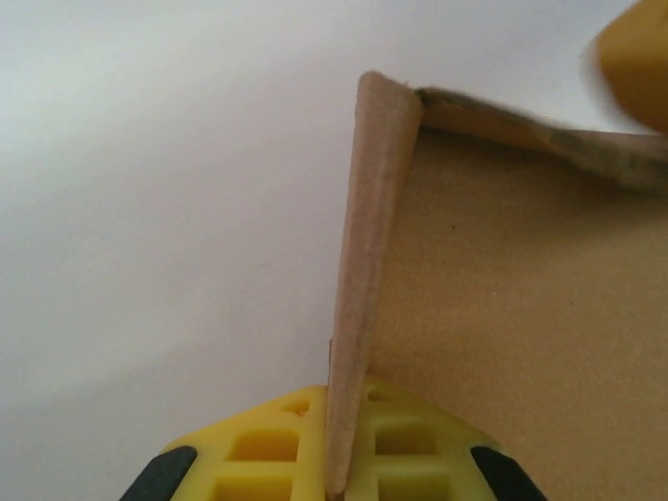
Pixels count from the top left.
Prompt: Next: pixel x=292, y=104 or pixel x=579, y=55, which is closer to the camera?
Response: pixel x=292, y=104

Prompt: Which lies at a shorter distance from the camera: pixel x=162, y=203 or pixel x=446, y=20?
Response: pixel x=162, y=203

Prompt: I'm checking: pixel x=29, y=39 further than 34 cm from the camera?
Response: No

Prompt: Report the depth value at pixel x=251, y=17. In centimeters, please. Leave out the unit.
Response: 18.4

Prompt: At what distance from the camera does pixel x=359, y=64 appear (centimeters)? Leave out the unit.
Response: 17.9

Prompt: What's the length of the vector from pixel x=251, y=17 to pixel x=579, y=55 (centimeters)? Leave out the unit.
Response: 16.1

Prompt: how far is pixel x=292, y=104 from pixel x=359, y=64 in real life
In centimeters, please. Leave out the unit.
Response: 3.9

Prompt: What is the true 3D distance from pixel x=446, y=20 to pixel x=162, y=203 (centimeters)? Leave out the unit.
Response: 16.2

